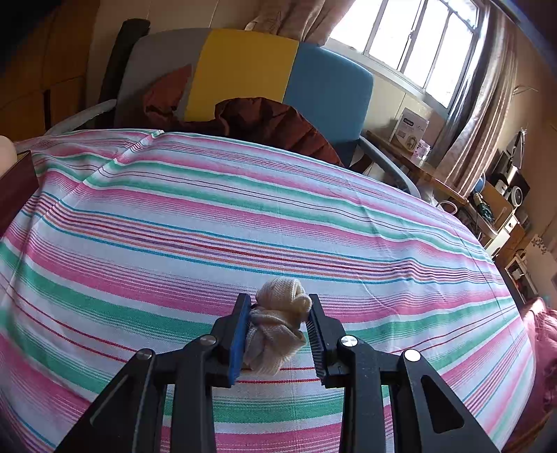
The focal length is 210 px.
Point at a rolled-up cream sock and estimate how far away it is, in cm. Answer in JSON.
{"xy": [273, 338], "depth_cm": 9.5}
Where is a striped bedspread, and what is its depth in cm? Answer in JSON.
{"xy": [142, 235], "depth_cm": 14.1}
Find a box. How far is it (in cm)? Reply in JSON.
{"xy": [409, 131], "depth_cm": 85.2}
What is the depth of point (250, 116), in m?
0.451
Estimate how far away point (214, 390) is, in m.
0.086
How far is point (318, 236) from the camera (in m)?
0.206
